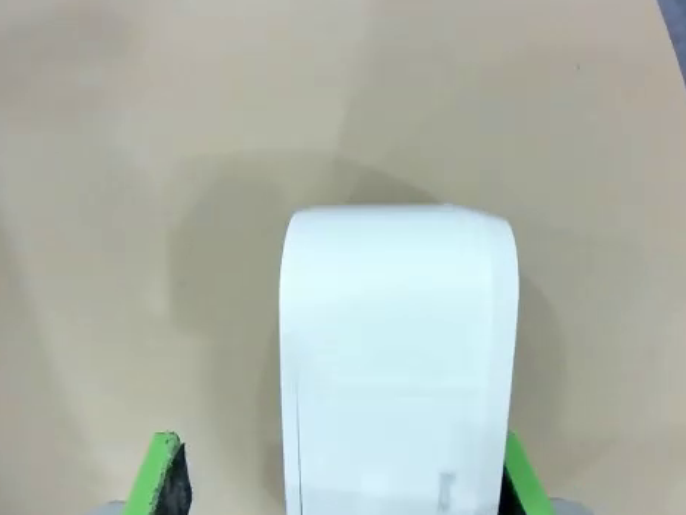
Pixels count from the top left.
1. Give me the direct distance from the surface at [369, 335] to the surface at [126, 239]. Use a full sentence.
The real-world distance between the surface at [369, 335] and the surface at [126, 239] is approximately 11.4 centimetres.
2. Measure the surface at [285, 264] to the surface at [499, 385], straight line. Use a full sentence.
The segment joining the surface at [285, 264] and the surface at [499, 385] has a length of 4.4 centimetres.
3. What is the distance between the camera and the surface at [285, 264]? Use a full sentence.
The distance from the camera to the surface at [285, 264] comes out to 8.9 centimetres.
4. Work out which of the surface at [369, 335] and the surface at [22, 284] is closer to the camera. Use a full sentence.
Of the surface at [369, 335] and the surface at [22, 284], the camera is closer to the surface at [369, 335].
